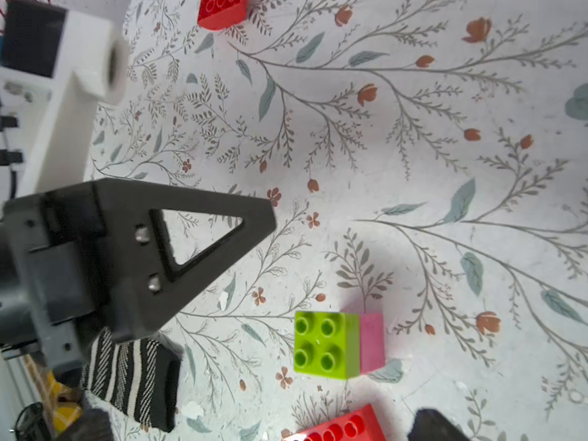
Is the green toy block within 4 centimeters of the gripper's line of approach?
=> no
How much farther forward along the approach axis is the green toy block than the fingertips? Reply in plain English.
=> The fingertips would draw even with the green toy block after a forward move of 8.2 centimeters.
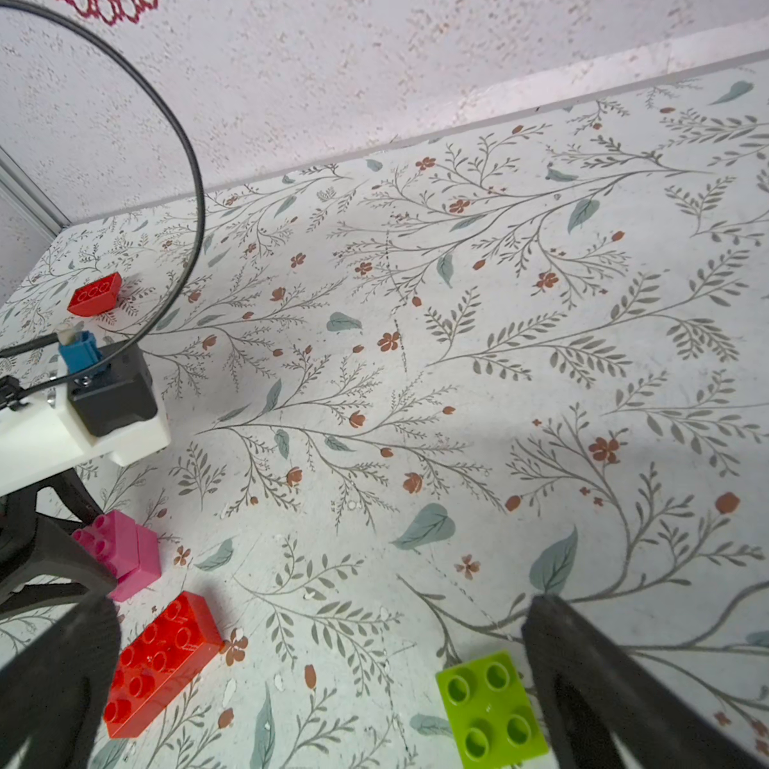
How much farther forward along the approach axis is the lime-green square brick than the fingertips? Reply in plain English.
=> The fingertips would draw even with the lime-green square brick after a forward move of 2.8 centimeters.
